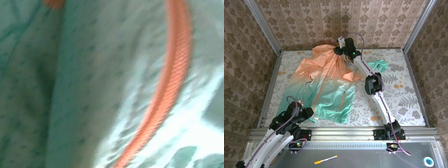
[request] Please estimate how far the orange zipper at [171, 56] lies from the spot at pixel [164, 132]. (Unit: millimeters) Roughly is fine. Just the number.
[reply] 33
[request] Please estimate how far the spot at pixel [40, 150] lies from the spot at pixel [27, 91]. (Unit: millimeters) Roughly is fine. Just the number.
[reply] 32
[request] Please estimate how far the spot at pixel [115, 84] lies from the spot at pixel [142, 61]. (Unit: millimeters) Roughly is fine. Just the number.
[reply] 16
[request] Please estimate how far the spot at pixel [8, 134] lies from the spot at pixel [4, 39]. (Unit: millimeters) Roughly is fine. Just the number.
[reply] 47
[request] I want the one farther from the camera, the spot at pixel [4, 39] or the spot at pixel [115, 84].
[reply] spot at pixel [4, 39]
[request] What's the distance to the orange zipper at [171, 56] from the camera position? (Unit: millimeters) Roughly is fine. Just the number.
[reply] 134
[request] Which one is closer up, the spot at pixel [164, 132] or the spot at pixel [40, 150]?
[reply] spot at pixel [164, 132]
